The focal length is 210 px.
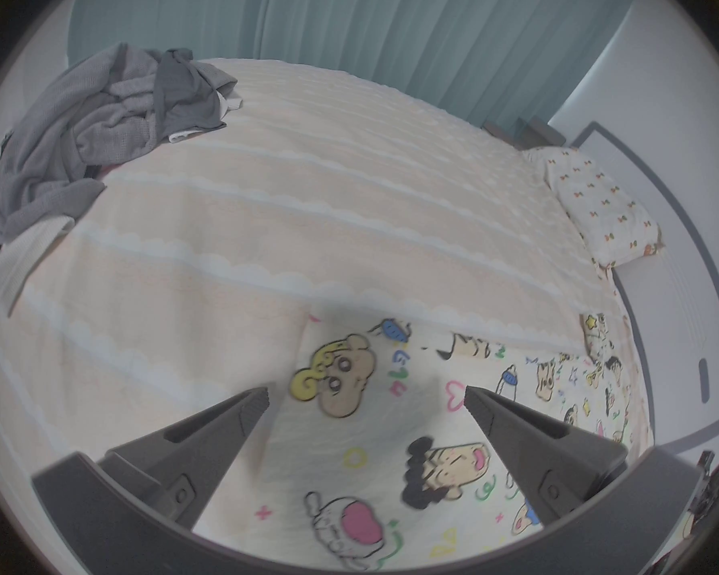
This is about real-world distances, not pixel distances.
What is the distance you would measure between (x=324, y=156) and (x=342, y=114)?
17.6 cm

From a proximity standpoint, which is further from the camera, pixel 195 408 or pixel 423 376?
pixel 423 376

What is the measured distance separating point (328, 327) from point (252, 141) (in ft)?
0.79

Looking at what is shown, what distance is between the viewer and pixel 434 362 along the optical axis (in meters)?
0.13

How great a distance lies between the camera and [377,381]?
114 millimetres

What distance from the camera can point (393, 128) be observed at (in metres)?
0.33

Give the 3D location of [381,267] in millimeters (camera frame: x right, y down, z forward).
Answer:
(17, -15, 159)

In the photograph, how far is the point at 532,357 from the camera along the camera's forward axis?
15.6cm

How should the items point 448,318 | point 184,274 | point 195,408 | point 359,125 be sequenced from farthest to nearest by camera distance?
1. point 359,125
2. point 448,318
3. point 184,274
4. point 195,408

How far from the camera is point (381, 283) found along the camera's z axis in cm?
15.1

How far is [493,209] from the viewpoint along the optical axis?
0.916ft

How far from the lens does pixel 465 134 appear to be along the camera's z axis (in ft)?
1.68

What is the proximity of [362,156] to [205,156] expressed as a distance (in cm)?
18.4

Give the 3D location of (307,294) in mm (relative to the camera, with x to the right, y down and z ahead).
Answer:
(-33, 4, 132)

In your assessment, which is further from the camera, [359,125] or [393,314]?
[359,125]

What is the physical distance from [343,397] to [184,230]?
0.529ft

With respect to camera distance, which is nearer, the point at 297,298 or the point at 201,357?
the point at 201,357

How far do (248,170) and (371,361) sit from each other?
0.20m

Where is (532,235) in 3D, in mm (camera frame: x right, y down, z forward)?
(299, -91, 289)

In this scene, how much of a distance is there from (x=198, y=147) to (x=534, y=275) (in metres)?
0.45

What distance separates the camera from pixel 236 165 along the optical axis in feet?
0.57

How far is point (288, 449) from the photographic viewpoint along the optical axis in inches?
3.31

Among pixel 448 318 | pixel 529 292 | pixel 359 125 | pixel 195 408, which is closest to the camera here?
pixel 195 408
